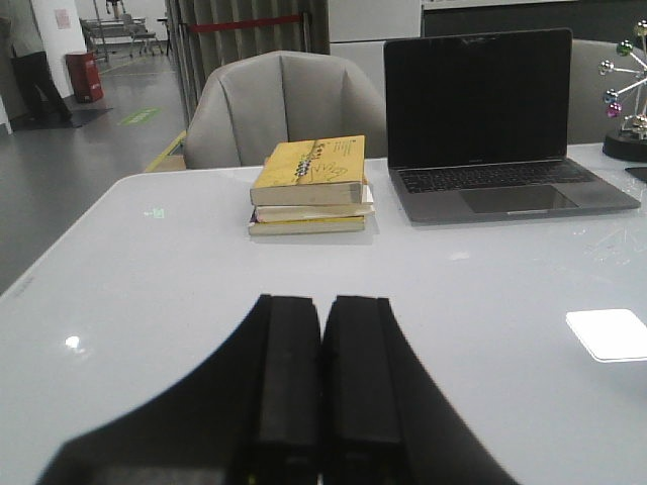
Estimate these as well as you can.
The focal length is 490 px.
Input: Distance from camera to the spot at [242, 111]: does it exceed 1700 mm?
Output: no
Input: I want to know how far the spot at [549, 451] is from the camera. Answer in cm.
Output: 33.2 cm
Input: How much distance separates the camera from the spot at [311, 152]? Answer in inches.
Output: 30.0 in
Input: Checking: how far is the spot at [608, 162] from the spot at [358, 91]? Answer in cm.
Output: 53.4 cm
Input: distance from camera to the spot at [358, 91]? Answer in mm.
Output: 1135 mm
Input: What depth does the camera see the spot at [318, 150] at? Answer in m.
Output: 0.768 m
